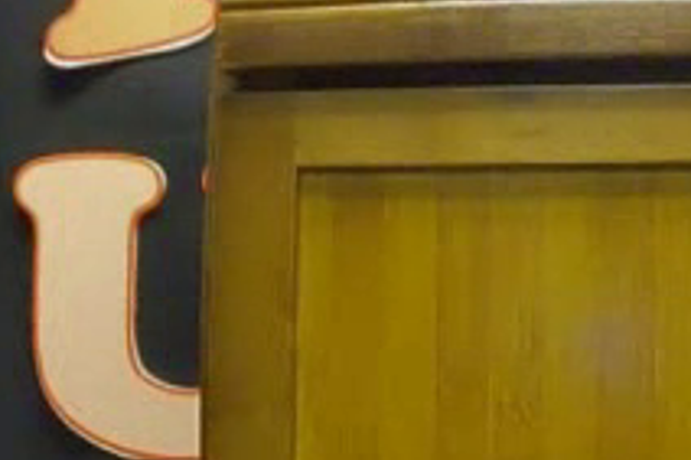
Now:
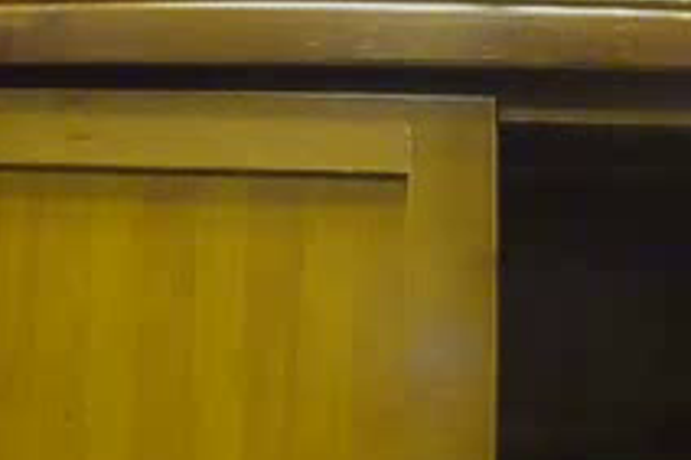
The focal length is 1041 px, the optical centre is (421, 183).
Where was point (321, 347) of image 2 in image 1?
out of view
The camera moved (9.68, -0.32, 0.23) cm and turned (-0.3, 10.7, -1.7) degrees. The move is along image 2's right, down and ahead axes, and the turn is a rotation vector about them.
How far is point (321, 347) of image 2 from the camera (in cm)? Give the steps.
Same point in image 1: out of view, so can't triangulate
Depth ≈ 37.3 cm
